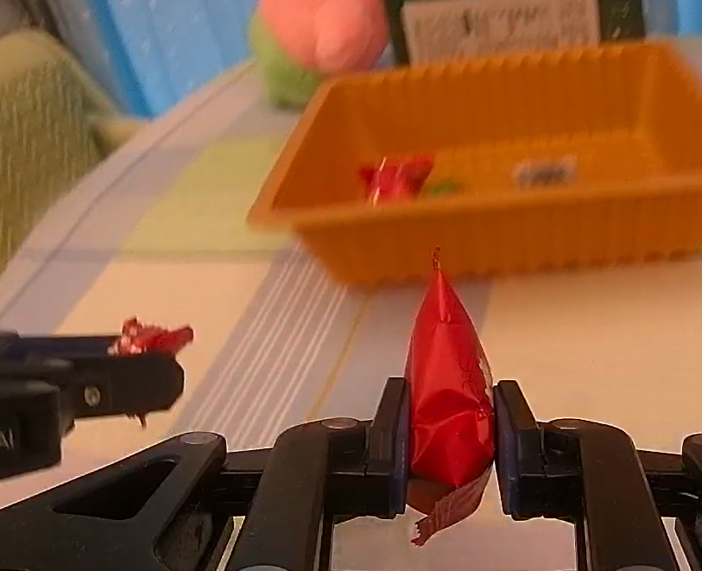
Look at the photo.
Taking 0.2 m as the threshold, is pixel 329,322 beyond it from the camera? yes
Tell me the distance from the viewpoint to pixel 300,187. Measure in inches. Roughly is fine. 15 in
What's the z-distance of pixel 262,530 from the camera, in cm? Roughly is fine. 7 cm
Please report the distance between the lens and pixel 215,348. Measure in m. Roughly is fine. 0.38 m
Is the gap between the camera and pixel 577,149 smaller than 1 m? yes
